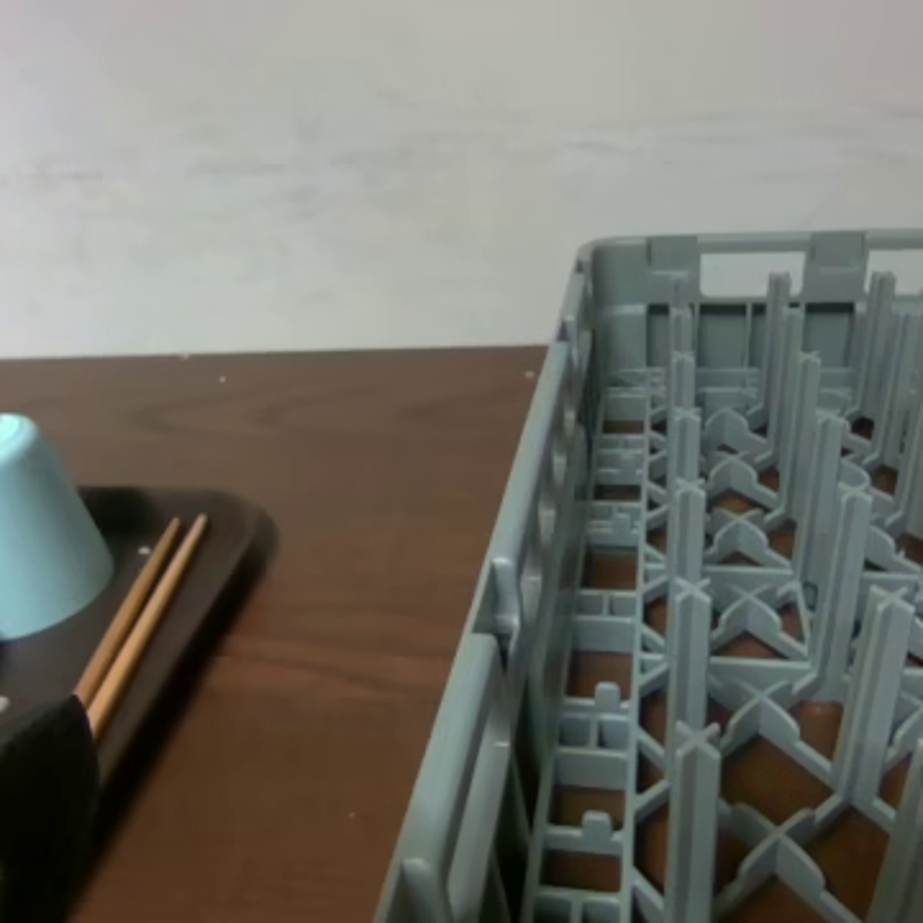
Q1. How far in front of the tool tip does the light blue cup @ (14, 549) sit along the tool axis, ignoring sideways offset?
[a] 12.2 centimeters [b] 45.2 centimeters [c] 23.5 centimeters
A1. c

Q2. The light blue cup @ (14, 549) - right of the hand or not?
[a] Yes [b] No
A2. b

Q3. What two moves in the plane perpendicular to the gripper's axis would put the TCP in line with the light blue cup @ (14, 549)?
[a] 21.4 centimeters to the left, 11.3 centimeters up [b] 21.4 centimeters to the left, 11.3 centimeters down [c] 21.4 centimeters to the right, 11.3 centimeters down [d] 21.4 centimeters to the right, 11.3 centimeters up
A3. b

